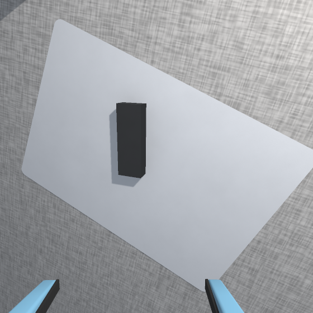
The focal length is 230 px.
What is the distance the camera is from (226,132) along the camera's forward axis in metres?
0.286

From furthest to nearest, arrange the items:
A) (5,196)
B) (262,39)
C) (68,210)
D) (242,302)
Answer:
(5,196)
(68,210)
(242,302)
(262,39)

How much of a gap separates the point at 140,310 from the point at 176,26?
1.499 ft

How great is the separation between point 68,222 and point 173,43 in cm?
33.7

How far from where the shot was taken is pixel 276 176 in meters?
0.282

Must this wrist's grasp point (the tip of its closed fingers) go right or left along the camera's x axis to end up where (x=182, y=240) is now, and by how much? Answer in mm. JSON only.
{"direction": "right", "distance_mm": 49}

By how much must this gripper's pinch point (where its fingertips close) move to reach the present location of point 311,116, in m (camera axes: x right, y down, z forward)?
(0.178, -0.099, 0.152)

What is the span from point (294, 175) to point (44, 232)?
0.428 m

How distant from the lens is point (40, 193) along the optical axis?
1.377 ft

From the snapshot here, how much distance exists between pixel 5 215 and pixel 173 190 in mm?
360

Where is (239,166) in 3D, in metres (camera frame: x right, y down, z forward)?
(0.103, 0.012, 0.293)

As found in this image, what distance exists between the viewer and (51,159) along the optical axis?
38.7 centimetres

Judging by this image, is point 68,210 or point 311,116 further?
point 68,210

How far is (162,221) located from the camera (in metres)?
0.351

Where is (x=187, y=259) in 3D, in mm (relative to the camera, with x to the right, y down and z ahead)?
(48, 157, 357)

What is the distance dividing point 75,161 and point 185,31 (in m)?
0.244

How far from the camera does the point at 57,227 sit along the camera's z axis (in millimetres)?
431

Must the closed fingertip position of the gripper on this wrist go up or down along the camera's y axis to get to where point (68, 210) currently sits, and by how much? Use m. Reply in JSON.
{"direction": "down", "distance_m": 0.038}

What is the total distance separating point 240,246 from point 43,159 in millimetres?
333

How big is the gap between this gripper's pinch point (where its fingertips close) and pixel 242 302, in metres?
0.326

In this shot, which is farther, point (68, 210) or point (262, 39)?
point (68, 210)

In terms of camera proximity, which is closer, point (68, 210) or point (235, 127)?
point (235, 127)

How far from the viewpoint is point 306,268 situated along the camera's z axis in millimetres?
304

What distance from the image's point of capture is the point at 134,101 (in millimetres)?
312

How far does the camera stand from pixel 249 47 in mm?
255

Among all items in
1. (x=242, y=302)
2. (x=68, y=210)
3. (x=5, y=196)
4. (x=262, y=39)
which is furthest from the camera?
(x=5, y=196)

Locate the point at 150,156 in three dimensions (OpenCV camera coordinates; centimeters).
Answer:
(-0.8, 0.0, 32.8)
